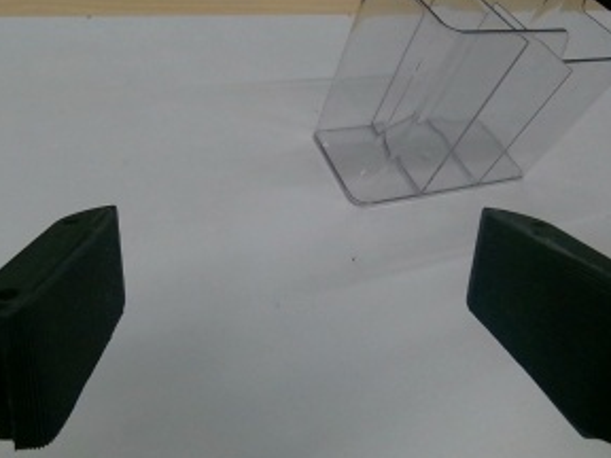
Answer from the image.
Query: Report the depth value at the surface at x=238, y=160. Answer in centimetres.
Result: Roughly 24.7 centimetres.
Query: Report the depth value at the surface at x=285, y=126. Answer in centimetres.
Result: Roughly 27.3 centimetres.
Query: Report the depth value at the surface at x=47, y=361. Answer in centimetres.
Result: Roughly 6.7 centimetres.
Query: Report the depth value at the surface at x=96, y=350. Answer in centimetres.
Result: Roughly 8.4 centimetres.
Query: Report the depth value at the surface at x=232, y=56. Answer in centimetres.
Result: Roughly 30.3 centimetres.
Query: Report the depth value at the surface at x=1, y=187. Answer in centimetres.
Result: Roughly 19.9 centimetres.
